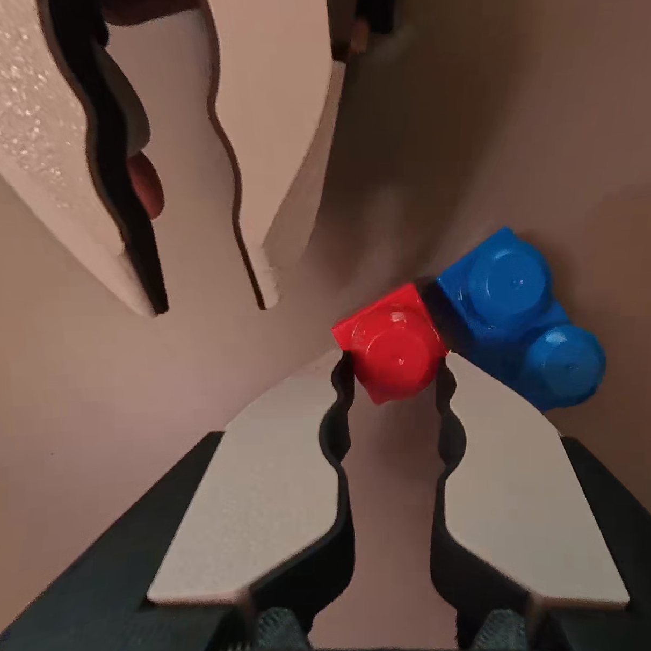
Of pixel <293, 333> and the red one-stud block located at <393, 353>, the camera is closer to the red one-stud block located at <393, 353>.
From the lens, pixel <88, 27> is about 10.7 cm away.
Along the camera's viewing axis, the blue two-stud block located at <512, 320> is 12.9 cm out.
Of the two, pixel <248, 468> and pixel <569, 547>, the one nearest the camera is pixel <569, 547>.
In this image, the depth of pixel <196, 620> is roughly 5.7 cm.
